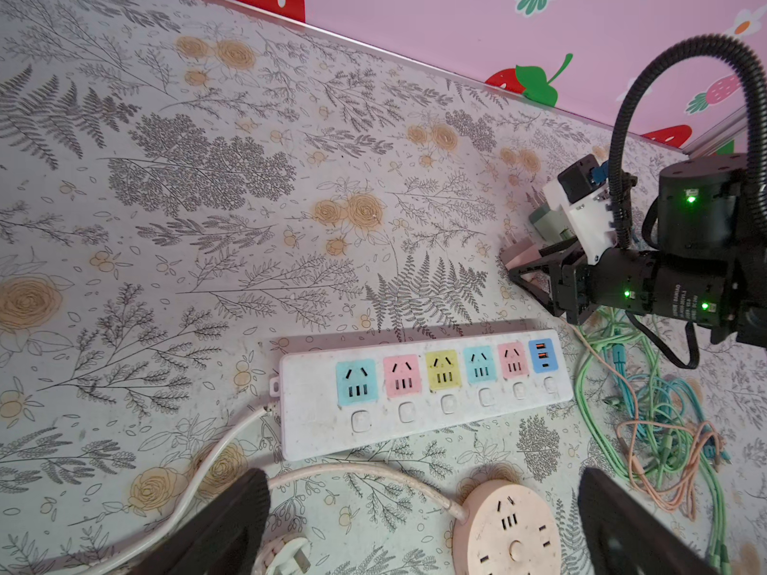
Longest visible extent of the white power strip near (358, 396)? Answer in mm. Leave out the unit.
296
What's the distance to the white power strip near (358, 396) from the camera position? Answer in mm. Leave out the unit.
278
